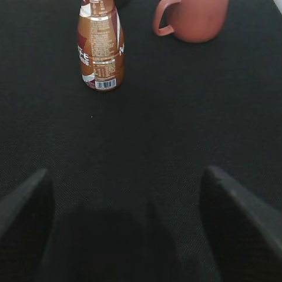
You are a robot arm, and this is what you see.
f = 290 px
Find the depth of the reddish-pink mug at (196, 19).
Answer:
396 millimeters.
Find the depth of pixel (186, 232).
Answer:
272 millimeters.
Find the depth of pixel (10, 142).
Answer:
318 millimeters.
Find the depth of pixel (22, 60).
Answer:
392 millimeters.
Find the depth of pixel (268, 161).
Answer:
317 millimeters.
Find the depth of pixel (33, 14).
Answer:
452 millimeters.
